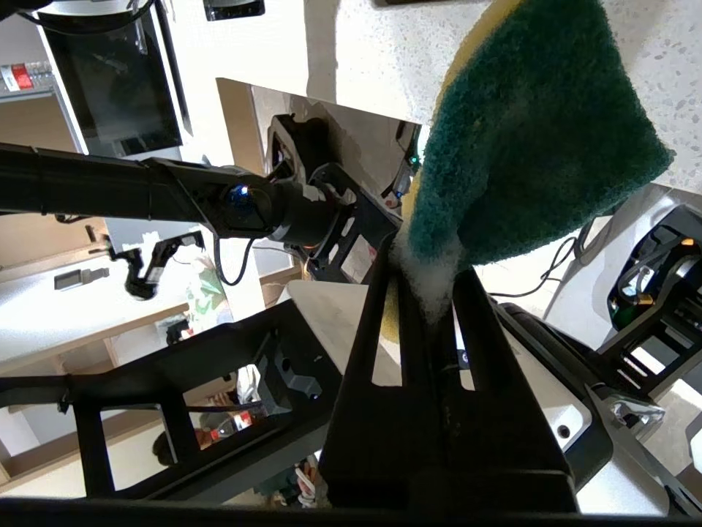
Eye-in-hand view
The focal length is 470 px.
Which is the far one, point 583,297 or point 699,28? Return JSON. -> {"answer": "point 583,297"}
Estimate the extra distance from the camera to point 13,258 compared with point 311,242. (in inches) Return JSON. -> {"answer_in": 95.8}
What is the depth value of point 658,253? (in inches) Return JSON. -> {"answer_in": 35.2}
87 in — is point 74,92 closer than that to the camera? Return JSON. -> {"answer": true}
I'd like the distance from the camera to point 678,252. (in inches) Return JSON. -> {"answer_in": 34.1}
